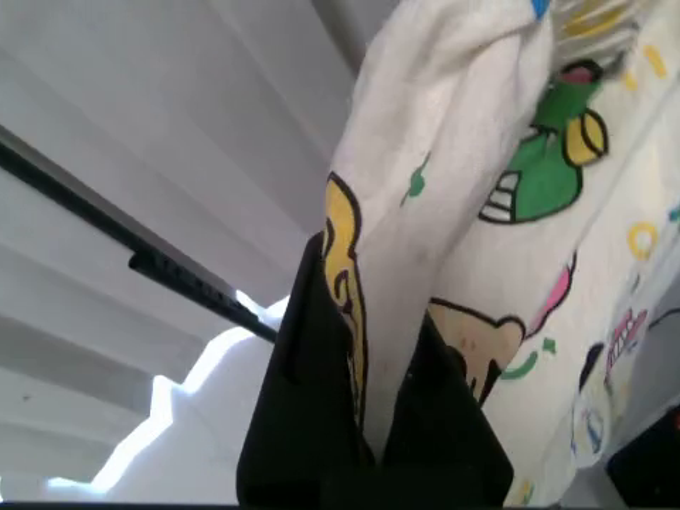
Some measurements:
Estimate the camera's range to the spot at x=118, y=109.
Close to 78.0 cm.
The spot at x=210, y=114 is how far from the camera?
It's about 86.0 cm away.
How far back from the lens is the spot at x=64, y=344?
It's roughly 101.4 cm from the lens.
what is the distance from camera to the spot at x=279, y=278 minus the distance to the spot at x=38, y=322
It's 32.9 cm farther away.
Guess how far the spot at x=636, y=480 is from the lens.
Roughly 66.2 cm.
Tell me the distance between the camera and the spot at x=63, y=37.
About 67.1 cm.
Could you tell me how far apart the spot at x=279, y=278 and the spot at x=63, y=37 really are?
About 76.2 cm apart.
